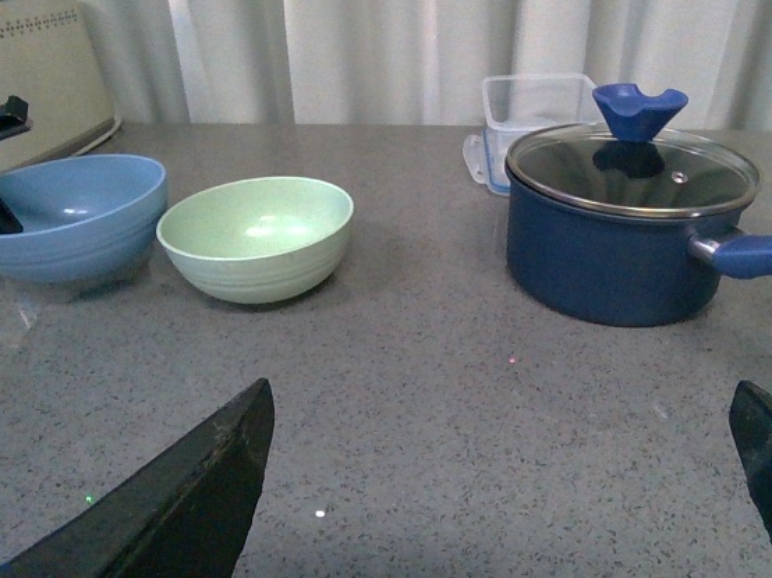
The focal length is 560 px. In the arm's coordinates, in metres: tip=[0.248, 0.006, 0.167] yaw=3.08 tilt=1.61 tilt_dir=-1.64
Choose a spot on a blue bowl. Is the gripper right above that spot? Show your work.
Blue bowl: pixel (75, 227)
Going straight down, the gripper lands: below the picture
Gap right in the picture ≈ -0.239 m
Gap up in the picture ≈ 0.233 m
Picture right, in the arm's axes = (cos(yaw), sin(yaw)) = (cos(3.08), sin(3.08)) = (-0.998, 0.062)
Picture up, in the arm's axes = (-sin(yaw), cos(yaw)) = (-0.062, -0.998)
Move = gap right × picture right + gap up × picture up = -0.239 × (-0.998, 0.062) + 0.233 × (-0.062, -0.998) = (0.224, -0.247) m
Target = tip + move = (0.248, 0.006) + (0.224, -0.247) = (0.472, -0.241) m
Length of the move = √(0.224² + (-0.247)²) = 0.333 m
Lined up (within 0.02 m)? 0.333 ≥ 0.02, so no
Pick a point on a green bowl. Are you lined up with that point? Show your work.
Green bowl: pixel (261, 238)
Going straight down, the gripper lands: below the picture
Gap right in the picture ≈ -0.161 m
Gap up in the picture ≈ 0.328 m
Picture right, in the arm's axes = (cos(yaw), sin(yaw)) = (cos(3.08), sin(3.08)) = (-0.998, 0.062)
Picture up, in the arm's axes = (-sin(yaw), cos(yaw)) = (-0.062, -0.998)
Move = gap right × picture right + gap up × picture up = -0.161 × (-0.998, 0.062) + 0.328 × (-0.062, -0.998) = (0.140, -0.337) m
Target = tip + move = (0.248, 0.006) + (0.140, -0.337) = (0.388, -0.331) m
Length of the move = √(0.140² + (-0.337)²) = 0.365 m
Lined up (within 0.02 m)? 0.365 ≥ 0.02, so no
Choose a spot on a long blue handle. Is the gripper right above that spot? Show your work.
Long blue handle: pixel (747, 256)
Going straight down, the gripper lands: below the picture
Gap right in the picture ≈ 0.154 m
Gap up in the picture ≈ 0.191 m
Picture right, in the arm's axes = (cos(yaw), sin(yaw)) = (cos(3.08), sin(3.08)) = (-0.998, 0.062)
Picture up, in the arm's axes = (-sin(yaw), cos(yaw)) = (-0.062, -0.998)
Move = gap right × picture right + gap up × picture up = 0.154 × (-0.998, 0.062) + 0.191 × (-0.062, -0.998) = (-0.166, -0.181) m
Target = tip + move = (0.248, 0.006) + (-0.166, -0.181) = (0.082, -0.175) m
Length of the move = √((-0.166)² + (-0.181)²) = 0.246 m
Lined up (within 0.02 m)? 0.246 ≥ 0.02, so no
